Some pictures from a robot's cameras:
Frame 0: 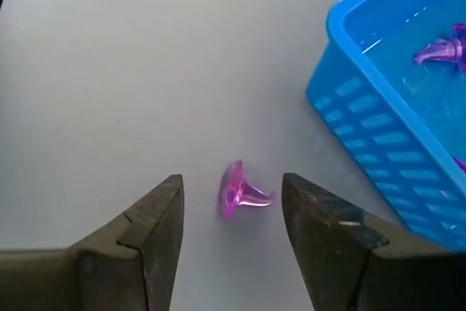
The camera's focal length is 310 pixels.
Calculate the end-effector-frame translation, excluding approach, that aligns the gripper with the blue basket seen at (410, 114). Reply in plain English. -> Depth aside, aligning with the blue basket seen at (410, 114) needs a move of 4.4 cm to the right and 3.4 cm up.
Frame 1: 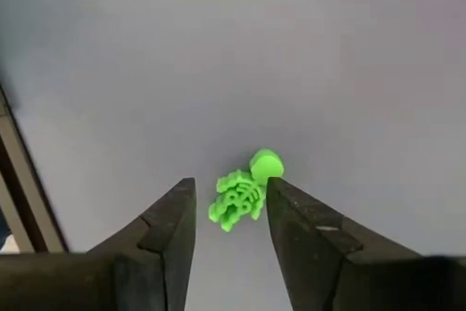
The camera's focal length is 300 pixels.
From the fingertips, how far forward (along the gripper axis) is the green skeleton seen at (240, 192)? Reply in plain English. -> The remaining forward travel before the fingers are even with the green skeleton seen at (240, 192) is 0.8 cm.
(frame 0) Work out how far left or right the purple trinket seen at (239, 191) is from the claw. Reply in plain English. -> Compared with the fingertips, the purple trinket seen at (239, 191) sits off to the side by 0.5 cm to the right.
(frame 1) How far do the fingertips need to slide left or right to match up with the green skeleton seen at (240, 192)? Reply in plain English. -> The off-center distance of the green skeleton seen at (240, 192) from the gripper centerline is 0.4 cm to the right.
